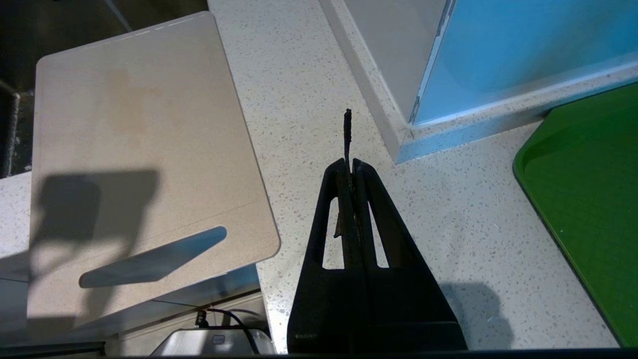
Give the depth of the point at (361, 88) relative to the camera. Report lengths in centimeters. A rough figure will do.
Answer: 40 cm.
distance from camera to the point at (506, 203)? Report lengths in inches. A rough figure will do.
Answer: 13 in.
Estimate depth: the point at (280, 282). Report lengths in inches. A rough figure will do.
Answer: 13 in.
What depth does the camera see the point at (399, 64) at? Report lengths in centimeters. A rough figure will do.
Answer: 30 cm.
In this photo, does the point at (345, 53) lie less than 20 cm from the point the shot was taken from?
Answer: No.
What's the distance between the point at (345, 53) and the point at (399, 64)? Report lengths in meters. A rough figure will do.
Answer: 0.14 m.
